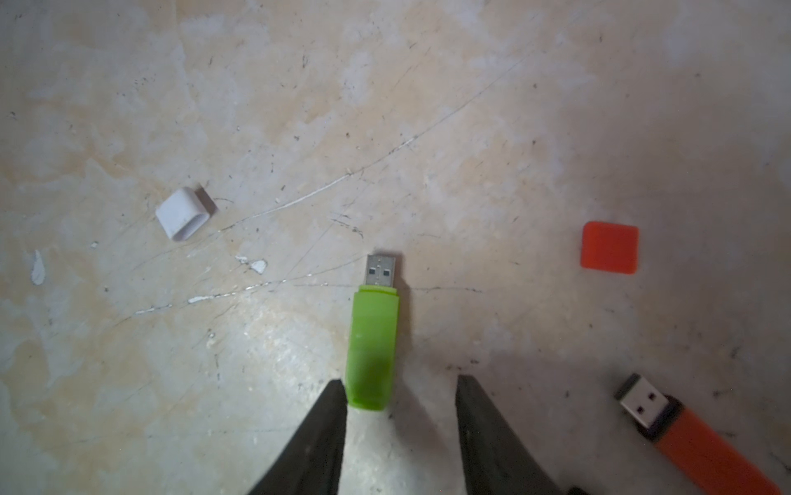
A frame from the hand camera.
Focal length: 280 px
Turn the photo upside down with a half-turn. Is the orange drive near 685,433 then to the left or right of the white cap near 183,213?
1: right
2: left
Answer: 2
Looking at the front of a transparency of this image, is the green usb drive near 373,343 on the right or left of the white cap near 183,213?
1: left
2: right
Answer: 2
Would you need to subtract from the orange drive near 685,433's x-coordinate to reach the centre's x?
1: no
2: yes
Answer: 2
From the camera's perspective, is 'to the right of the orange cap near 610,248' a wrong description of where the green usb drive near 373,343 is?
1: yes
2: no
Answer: 1
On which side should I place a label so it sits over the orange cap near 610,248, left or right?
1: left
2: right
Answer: 2
